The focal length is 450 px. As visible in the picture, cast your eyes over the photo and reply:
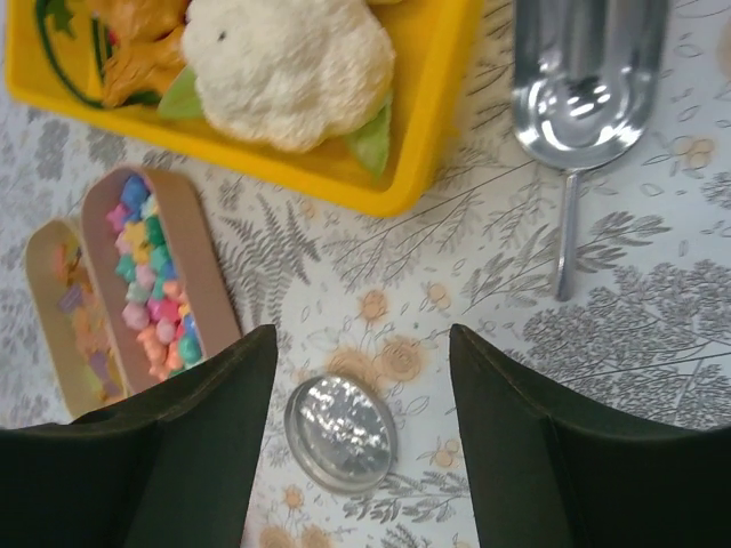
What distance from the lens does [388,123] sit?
0.25 m

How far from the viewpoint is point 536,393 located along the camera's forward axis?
0.09m

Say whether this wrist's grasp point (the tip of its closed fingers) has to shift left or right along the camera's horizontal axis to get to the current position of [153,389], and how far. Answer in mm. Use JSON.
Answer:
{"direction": "left", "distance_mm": 42}

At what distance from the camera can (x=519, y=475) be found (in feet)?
0.27

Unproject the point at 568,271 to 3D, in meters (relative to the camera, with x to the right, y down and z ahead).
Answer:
(0.106, -0.004, 0.234)

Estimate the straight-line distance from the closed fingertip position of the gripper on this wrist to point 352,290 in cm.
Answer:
15.2

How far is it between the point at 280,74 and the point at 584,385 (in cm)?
22.4

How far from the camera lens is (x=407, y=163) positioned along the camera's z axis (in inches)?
8.13

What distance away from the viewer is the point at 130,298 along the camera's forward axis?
37.2cm

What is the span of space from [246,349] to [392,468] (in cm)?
21.9

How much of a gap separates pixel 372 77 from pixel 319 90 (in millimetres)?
29

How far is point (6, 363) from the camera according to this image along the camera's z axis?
0.55 meters

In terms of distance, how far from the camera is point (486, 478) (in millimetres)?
105

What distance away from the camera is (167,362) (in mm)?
367

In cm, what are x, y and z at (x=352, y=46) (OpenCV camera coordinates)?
(-0.7, -11.5, 22.1)

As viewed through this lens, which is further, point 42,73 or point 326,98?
point 42,73

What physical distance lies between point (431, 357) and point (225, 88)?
19.1cm

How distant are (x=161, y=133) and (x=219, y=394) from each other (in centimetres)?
23.8

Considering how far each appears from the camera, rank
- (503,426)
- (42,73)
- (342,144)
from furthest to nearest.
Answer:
(42,73) → (342,144) → (503,426)

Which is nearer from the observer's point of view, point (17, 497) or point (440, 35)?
point (17, 497)

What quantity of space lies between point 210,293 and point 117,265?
112 millimetres

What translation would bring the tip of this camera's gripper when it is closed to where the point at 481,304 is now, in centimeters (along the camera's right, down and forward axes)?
(6.8, -0.5, 11.2)

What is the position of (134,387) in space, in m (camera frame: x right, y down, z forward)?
(-0.191, 0.089, 0.367)

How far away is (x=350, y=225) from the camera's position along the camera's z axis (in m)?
0.30

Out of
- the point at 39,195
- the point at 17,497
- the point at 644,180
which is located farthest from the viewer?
the point at 39,195

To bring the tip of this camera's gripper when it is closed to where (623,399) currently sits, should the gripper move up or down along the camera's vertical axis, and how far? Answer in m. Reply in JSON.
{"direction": "down", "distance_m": 0.043}

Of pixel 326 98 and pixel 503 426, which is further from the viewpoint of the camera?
pixel 326 98
